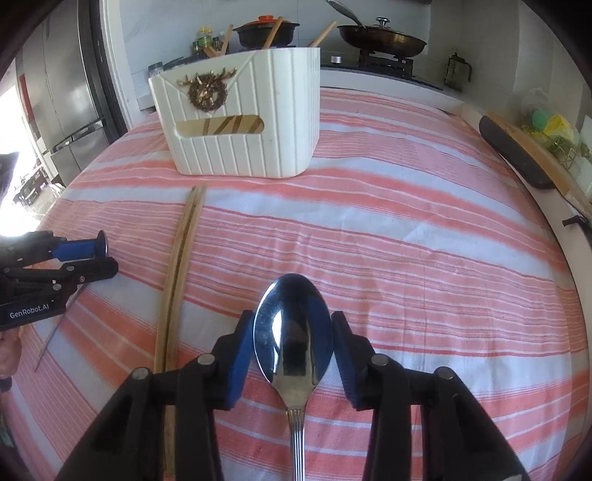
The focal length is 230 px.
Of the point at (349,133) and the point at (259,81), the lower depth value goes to the point at (259,81).
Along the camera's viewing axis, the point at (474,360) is 9.9 cm out.
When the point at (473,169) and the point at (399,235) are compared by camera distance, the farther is the point at (473,169).
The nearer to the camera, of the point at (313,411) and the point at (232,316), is the point at (313,411).
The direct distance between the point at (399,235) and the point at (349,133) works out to 18.6 cm.
